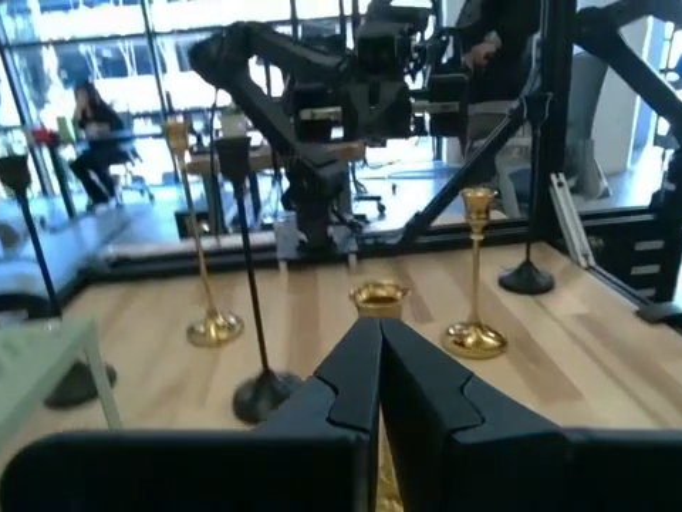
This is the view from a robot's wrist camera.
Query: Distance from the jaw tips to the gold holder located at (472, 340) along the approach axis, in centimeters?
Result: 33.2
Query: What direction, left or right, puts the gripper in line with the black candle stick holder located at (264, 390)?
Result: left
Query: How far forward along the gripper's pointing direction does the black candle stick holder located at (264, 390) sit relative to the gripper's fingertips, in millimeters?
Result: 259
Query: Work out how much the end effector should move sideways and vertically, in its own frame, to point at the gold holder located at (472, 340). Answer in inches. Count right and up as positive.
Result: [5.1, -7.5]
